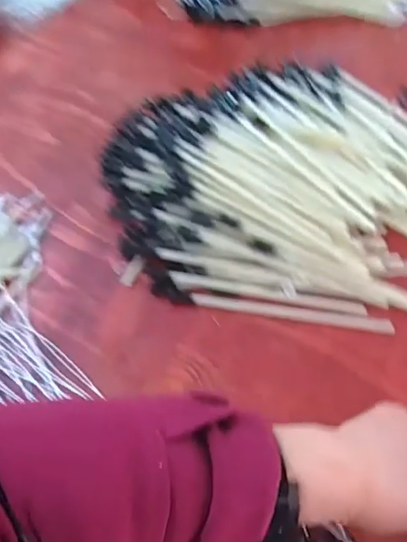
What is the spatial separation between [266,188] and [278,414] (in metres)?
0.202

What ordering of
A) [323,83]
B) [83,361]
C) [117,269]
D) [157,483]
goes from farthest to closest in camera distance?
[323,83] > [117,269] > [83,361] > [157,483]

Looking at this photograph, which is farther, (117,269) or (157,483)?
(117,269)

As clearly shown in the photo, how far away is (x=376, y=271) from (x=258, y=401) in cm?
16.3

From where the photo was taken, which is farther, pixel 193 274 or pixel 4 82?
pixel 4 82

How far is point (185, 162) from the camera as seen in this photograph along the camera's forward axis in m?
0.458

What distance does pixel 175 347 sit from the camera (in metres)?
0.430

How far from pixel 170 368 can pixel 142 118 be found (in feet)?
0.815

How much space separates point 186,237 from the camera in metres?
0.448

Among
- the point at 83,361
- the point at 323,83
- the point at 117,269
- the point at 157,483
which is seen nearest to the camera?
the point at 157,483

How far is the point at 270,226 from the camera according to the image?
449 millimetres

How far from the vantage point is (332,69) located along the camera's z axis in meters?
0.595

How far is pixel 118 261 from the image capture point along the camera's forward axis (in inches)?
18.26

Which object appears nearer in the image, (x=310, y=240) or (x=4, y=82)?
(x=310, y=240)

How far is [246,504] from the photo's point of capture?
253 mm

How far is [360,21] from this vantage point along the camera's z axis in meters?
0.656

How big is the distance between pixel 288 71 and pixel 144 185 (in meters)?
0.234

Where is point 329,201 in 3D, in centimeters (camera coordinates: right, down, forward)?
(11.5, -6.3, 45.9)

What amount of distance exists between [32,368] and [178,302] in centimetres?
14.0

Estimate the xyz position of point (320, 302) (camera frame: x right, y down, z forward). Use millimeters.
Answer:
(104, 28, 447)

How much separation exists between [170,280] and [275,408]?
0.144 m

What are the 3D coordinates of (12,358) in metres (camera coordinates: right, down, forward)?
(-0.165, 0.075, 0.411)

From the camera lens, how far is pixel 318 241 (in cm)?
44.7
